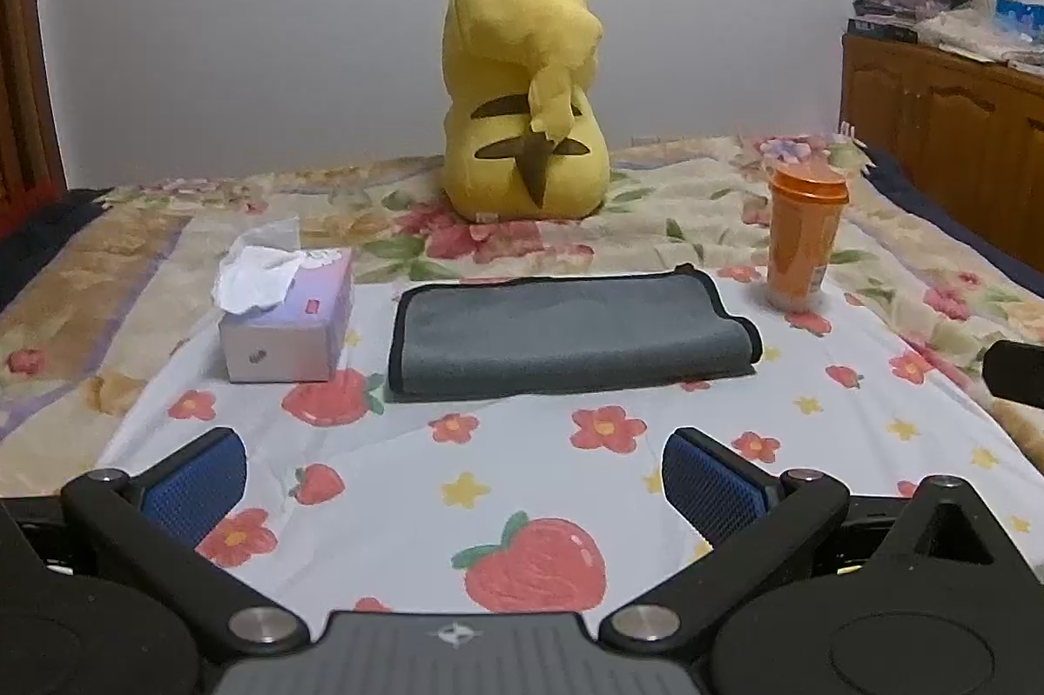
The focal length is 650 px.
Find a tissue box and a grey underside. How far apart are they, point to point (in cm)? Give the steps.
Tissue box: at (295, 340), depth ≈ 49.8 cm
Grey underside: at (556, 336), depth ≈ 53.8 cm
Difference across the image ≈ 21.0 cm
Depth difference = 53.8 - 49.8 = 4.0 cm
Total distance = √(difference across the image² + depth difference²) = √(21.0² + 4.0²) = 21.4 cm
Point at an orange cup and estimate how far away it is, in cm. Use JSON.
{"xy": [808, 195], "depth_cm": 53.5}
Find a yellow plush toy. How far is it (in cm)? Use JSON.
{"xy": [528, 151], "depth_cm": 81.7}
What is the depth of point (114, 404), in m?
0.510
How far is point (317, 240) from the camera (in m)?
0.875
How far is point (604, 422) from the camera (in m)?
0.451
